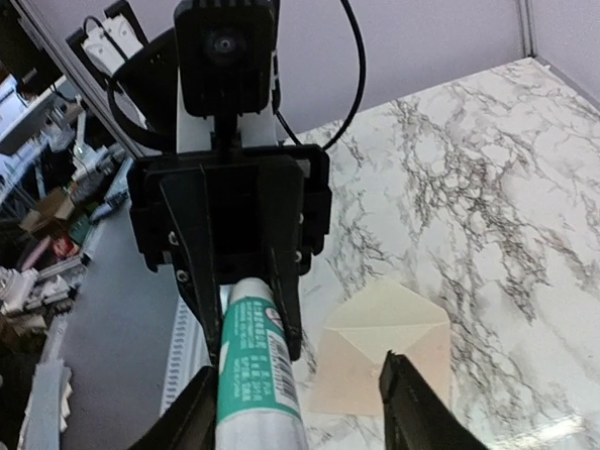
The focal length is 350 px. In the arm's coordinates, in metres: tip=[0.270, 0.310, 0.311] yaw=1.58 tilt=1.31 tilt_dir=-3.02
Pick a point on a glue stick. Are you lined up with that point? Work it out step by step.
Glue stick: at (258, 409)
Going straight down, the gripper lands at: (295, 382)
Offset right in the picture: about 0.005 m (measured in the arm's xy plane; from this camera angle, the point appears left of the landing spot)
Offset up in the picture: about -0.016 m
Picture right, in the arm's axes = (cos(yaw), sin(yaw)) = (cos(1.58), sin(1.58)) = (-0.009, 1.000)
Picture up, in the arm's axes = (-sin(yaw), cos(yaw)) = (-1.000, -0.009)
Move = offset right * picture right + offset up * picture up = 0.005 * (-0.009, 1.000) + (-0.016) * (-1.000, -0.009) = (0.016, 0.005) m
Target = tip + move = (0.270, 0.310) + (0.016, 0.005) = (0.286, 0.315) m
Length of the move = sqrt(0.016^2 + 0.005^2) = 0.017 m
Lined up (within 0.02 m)? 0.017 < 0.02, so yes
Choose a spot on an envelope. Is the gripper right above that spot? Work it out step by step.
Envelope: at (386, 318)
Going straight down, the gripper lands at: (295, 382)
Offset right in the picture: about 0.001 m
Offset up in the picture: about 0.171 m
Picture right, in the arm's axes = (cos(yaw), sin(yaw)) = (cos(1.58), sin(1.58)) = (-0.009, 1.000)
Picture up, in the arm's axes = (-sin(yaw), cos(yaw)) = (-1.000, -0.009)
Move = offset right * picture right + offset up * picture up = 0.001 * (-0.009, 1.000) + 0.171 * (-1.000, -0.009) = (-0.171, -0.001) m
Target = tip + move = (0.270, 0.310) + (-0.171, -0.001) = (0.099, 0.309) m
Length of the move = sqrt((-0.171)^2 + (-0.001)^2) = 0.171 m
Lined up (within 0.02 m)? 0.171 >= 0.02, so no
